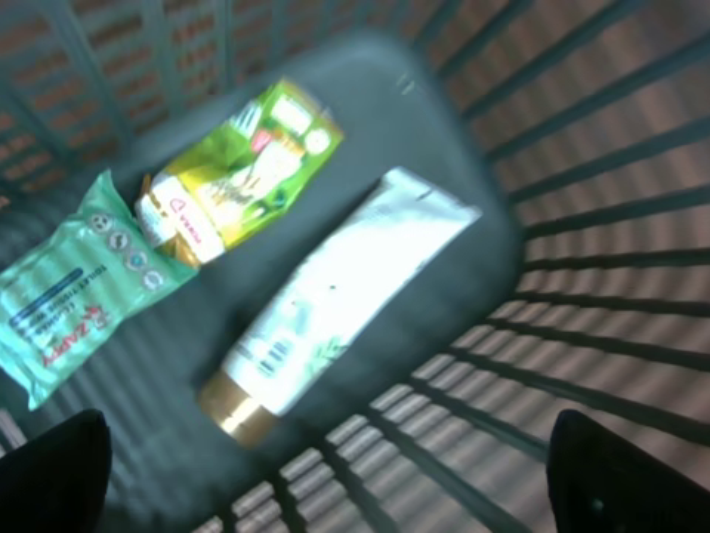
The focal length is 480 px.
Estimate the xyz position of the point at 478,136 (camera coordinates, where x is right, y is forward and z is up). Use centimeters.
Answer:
(9.1, 36.3, 9.6)

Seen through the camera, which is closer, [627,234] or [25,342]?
[25,342]

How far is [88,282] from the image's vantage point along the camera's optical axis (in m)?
0.275

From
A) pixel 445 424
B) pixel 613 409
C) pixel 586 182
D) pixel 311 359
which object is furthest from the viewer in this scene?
pixel 586 182

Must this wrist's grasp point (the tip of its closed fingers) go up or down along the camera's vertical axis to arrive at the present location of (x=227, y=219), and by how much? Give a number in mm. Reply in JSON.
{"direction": "up", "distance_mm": 62}

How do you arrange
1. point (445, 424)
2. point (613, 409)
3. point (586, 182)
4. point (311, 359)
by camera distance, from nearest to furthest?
point (613, 409) < point (445, 424) < point (311, 359) < point (586, 182)

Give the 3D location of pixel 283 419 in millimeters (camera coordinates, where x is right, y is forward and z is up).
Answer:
(-49, 325, -105)

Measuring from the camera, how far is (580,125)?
0.951 feet

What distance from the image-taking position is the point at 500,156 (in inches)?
14.00

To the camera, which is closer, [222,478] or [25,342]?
[25,342]

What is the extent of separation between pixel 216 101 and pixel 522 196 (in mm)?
226

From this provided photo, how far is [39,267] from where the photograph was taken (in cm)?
26.6

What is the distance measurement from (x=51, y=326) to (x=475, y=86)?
1.029 feet

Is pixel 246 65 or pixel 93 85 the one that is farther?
pixel 246 65

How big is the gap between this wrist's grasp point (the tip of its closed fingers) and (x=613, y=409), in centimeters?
16.8

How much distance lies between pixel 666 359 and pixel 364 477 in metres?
0.155

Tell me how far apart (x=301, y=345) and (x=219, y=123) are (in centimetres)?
16.1

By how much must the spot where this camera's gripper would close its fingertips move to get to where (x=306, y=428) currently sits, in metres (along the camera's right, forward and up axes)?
(-0.026, 0.232, -0.077)

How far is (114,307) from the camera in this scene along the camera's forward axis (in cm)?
28.0

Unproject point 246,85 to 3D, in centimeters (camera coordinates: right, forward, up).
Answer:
(-7.4, 32.2, 12.3)

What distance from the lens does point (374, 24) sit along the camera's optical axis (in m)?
0.346

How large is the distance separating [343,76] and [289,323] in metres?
0.192

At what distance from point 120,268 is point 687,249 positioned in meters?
0.317

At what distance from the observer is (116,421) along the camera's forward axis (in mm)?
295

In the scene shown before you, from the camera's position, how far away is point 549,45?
0.277 metres

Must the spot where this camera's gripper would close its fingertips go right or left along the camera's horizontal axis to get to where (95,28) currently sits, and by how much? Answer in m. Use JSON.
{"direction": "left", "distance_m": 0.102}

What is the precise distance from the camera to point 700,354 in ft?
0.708
